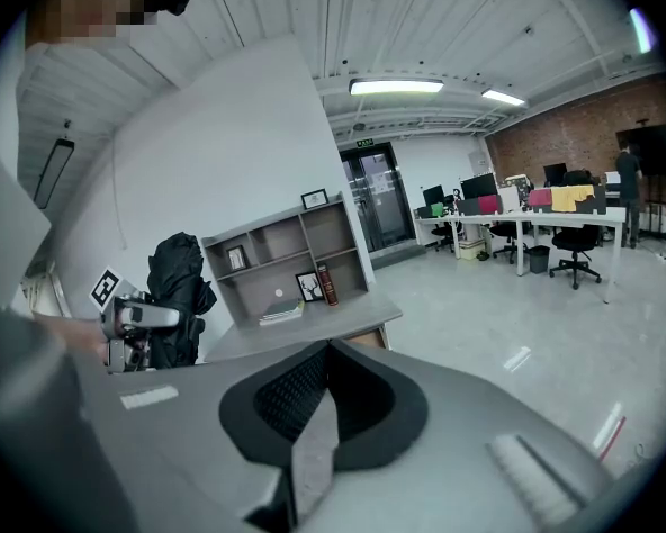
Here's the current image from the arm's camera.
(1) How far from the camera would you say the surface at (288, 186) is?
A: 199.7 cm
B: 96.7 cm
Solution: B
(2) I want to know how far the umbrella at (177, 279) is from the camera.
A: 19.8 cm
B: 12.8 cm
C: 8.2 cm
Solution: A
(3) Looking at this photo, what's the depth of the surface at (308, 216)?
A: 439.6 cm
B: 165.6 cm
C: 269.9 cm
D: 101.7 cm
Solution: D
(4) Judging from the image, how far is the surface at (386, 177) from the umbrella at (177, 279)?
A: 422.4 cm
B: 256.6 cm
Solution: A
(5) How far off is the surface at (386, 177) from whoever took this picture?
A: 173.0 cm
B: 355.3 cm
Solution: B
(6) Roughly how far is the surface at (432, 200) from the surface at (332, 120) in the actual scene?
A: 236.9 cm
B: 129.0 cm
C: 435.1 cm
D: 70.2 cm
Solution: A
